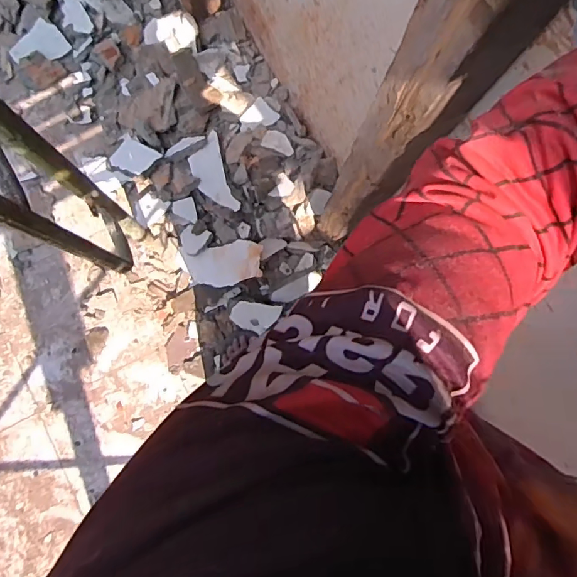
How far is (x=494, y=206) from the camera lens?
0.25 m

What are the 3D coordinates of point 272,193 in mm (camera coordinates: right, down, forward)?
(-48, -271, 1333)

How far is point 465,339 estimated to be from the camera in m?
0.22

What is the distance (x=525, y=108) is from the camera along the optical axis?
0.835ft

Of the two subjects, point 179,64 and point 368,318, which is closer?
point 368,318

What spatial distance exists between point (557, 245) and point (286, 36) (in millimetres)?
1104

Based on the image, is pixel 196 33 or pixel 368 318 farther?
pixel 196 33

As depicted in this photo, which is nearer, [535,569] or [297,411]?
[297,411]

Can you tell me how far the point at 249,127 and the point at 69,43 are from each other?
2.165ft

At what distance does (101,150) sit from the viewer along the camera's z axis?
1451mm

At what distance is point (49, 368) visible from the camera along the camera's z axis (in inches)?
52.73

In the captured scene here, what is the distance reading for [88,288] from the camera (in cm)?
137.1

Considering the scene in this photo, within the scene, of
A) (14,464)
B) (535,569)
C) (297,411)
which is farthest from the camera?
(14,464)

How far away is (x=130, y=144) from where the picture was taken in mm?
1331

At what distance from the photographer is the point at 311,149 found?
135.0 cm

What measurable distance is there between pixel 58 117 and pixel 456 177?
1509 millimetres

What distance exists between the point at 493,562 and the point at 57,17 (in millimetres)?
1742

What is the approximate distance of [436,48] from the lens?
47.4cm

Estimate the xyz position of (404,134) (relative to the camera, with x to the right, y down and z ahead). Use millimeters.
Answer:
(152, -209, 638)

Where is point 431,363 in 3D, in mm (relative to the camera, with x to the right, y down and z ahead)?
(58, 30, 209)

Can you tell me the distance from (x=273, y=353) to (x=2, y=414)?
53.54 inches

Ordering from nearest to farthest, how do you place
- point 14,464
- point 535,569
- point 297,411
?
1. point 297,411
2. point 535,569
3. point 14,464

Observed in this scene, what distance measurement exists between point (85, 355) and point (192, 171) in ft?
2.00
